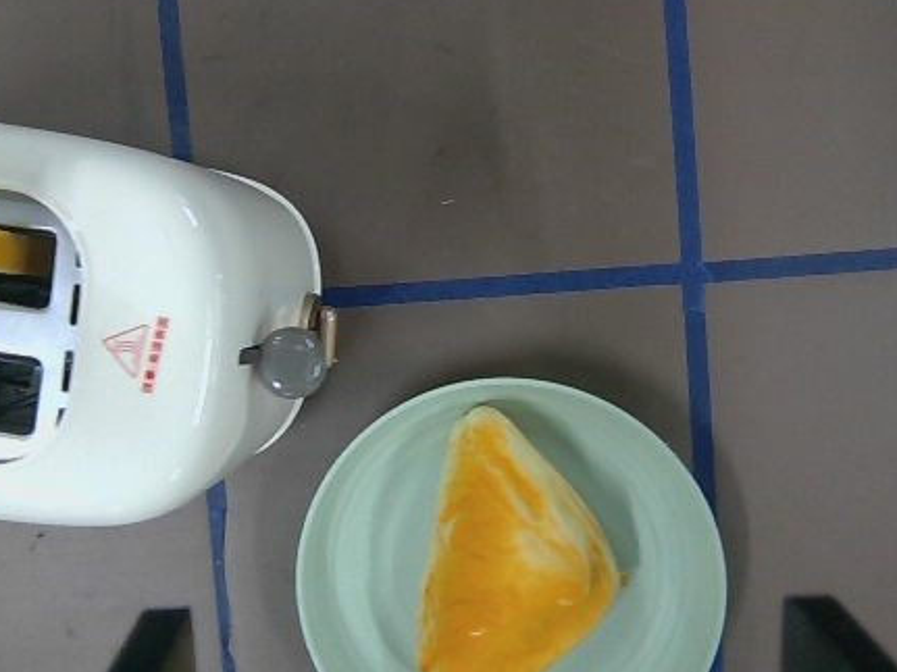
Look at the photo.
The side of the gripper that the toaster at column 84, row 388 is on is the left.
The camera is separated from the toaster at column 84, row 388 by 309 millimetres.
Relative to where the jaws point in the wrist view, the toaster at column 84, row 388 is 8 millimetres up.
